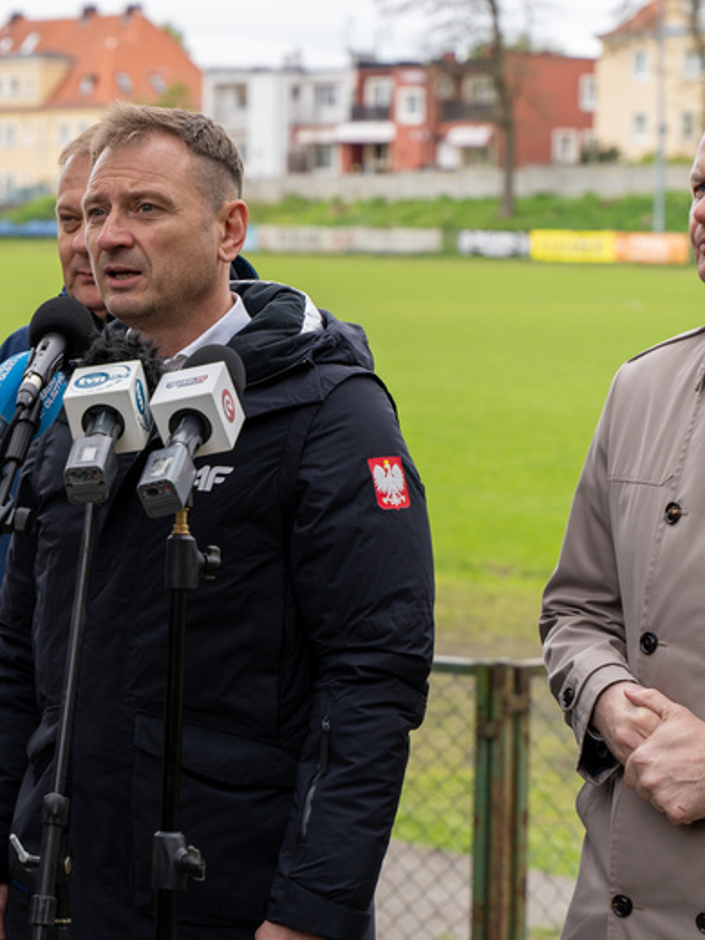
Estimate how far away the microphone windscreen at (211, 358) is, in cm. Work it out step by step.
Edge pixels: (185, 361), (243, 391)
True size across the view ≈ 10.4 cm
Apparent size = √((243 - 185)² + (391 - 361)²) = 65 px
Focal length ≈ 1550 px
Depth = focal length · true size / apparent size = 1550 · 10.4 / 65 = 248.0 cm
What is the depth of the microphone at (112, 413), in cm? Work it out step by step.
Edge pixels: (117, 321), (86, 505)
True size across the view ≈ 28.1 cm
Apparent size = √((117 - 86)² + (505 - 321)²) = 187 px
Depth = focal length · true size / apparent size = 1550 · 28.1 / 187 = 232.9 cm
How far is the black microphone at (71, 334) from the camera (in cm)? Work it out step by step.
Edge pixels: (32, 349), (88, 309)
True size across the view ≈ 12.2 cm
Apparent size = √((88 - 32)² + (349 - 309)²) = 69 px
Depth = focal length · true size / apparent size = 1550 · 12.2 / 69 = 274.1 cm
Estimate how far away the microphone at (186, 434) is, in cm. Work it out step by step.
Edge pixels: (205, 346), (179, 512)
True size across the view ≈ 24.9 cm
Apparent size = √((205 - 179)² + (512 - 346)²) = 168 px
Depth = focal length · true size / apparent size = 1550 · 24.9 / 168 = 229.7 cm
